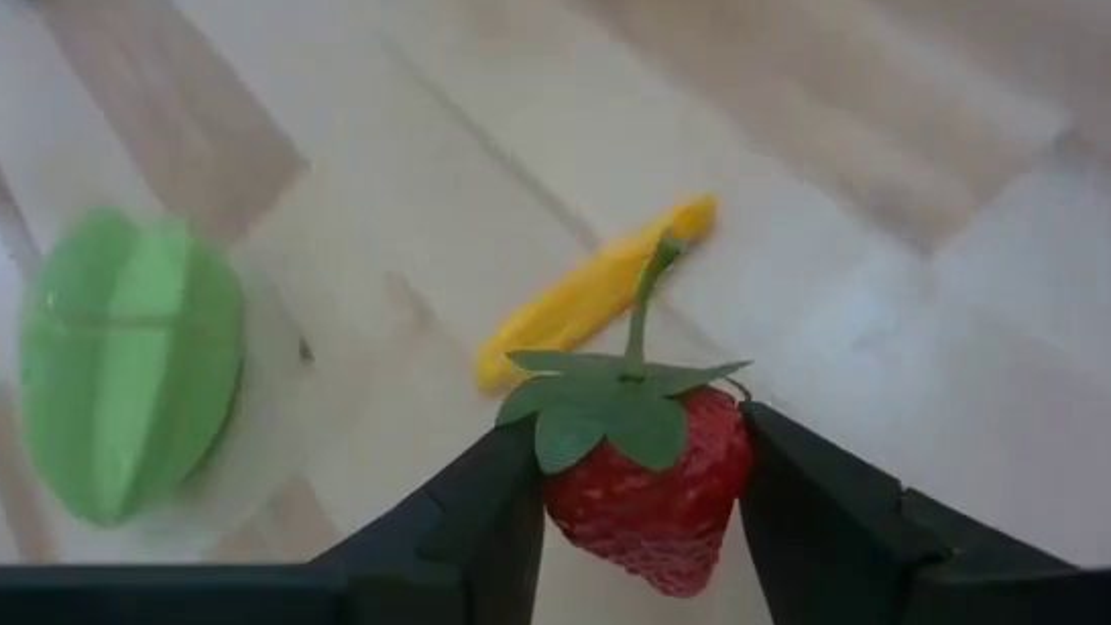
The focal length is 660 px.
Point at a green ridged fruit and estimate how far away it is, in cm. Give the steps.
Position in the image: (131, 324)
Edges: (132, 220), (132, 514)
Size in pixels = 514 - 220 = 294 px
Actual size: about 7.3 cm
Depth = focal length * actual size / size in pixels = 660 * 7.3 / 294 = 16.4 cm
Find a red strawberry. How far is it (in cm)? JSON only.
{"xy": [641, 436], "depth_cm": 9.2}
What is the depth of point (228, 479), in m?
0.17
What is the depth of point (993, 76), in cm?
14.8
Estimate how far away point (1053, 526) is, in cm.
11.9
